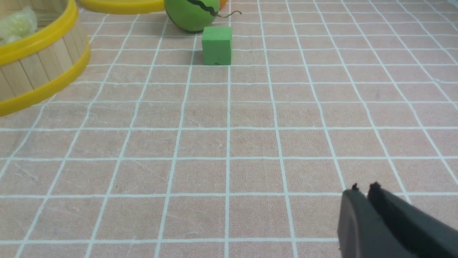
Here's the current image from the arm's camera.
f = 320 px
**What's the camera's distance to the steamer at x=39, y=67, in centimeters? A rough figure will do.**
33 cm

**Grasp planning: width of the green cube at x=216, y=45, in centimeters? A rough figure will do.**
4 cm

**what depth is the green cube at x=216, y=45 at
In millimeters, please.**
387 mm

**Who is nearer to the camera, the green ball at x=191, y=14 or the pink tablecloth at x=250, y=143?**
the pink tablecloth

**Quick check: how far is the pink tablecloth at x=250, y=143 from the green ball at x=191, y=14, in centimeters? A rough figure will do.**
22 cm

